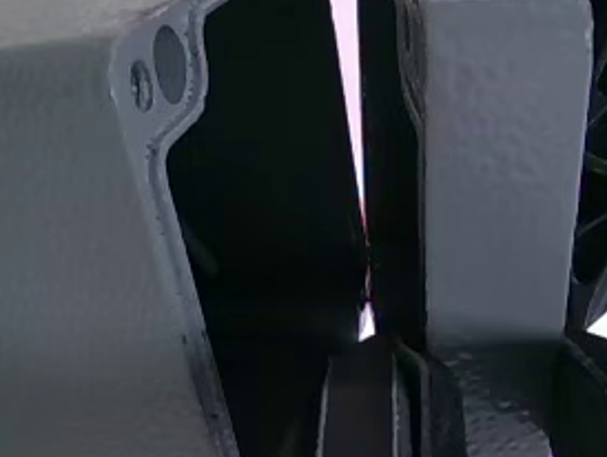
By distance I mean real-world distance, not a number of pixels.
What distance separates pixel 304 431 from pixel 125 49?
0.04 metres

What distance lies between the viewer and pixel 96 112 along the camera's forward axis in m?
0.08

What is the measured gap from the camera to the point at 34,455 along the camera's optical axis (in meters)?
0.09

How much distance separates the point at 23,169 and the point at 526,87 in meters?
0.05

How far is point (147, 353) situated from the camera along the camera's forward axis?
0.278 feet

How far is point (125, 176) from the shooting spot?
78mm

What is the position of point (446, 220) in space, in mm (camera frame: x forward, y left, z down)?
(84, -14, -1)

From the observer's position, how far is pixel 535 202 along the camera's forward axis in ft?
0.28

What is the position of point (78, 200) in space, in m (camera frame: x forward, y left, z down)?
(0.079, 0.020, -0.002)

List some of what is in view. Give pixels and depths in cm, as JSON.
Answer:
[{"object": "deep grey cast-metal box", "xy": [1, 285], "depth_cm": 8.4}, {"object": "thin grey metal lid", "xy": [488, 107], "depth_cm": 8.1}]

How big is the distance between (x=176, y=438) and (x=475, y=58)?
47 millimetres

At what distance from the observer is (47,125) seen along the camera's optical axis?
78 millimetres

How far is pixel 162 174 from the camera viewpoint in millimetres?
84

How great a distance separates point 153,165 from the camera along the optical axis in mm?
82

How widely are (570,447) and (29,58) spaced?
6.1 centimetres
